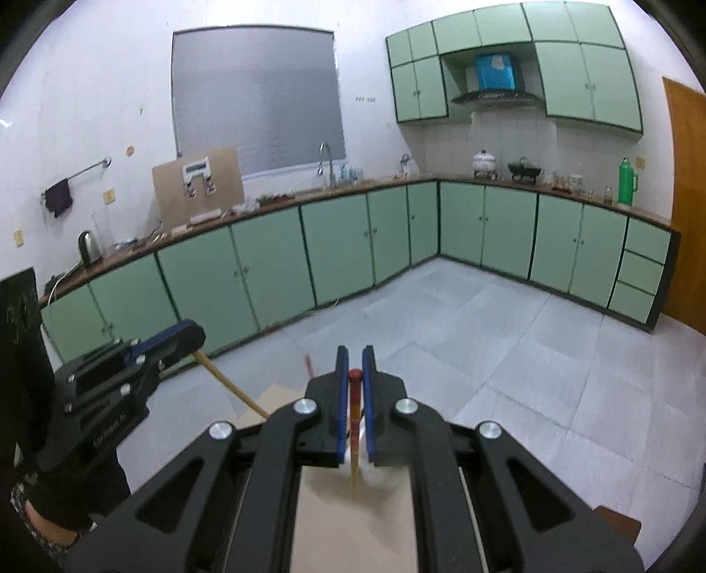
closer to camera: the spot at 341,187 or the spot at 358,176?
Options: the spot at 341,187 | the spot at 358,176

the spot at 341,187

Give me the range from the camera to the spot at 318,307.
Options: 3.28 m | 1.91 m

1.91 m

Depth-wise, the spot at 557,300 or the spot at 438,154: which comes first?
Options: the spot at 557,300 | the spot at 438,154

the spot at 557,300

